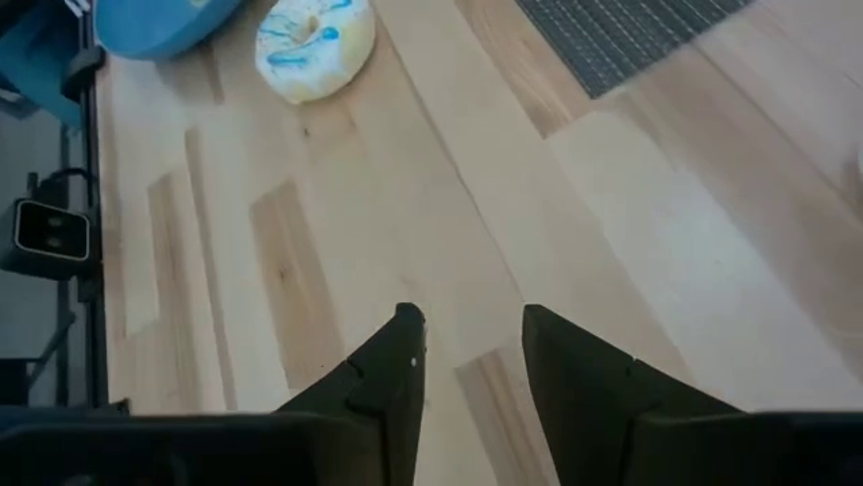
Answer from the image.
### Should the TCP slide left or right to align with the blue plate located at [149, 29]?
left

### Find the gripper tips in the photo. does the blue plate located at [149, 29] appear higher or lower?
higher

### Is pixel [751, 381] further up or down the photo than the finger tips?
down

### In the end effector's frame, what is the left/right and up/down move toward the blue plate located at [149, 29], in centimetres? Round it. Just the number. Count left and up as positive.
(+27, +10)

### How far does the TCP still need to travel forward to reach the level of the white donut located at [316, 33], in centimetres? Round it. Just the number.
19

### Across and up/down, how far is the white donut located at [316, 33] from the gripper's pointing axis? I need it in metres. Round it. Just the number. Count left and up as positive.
(+0.08, +0.08)

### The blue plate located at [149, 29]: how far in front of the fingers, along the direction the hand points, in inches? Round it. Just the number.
13

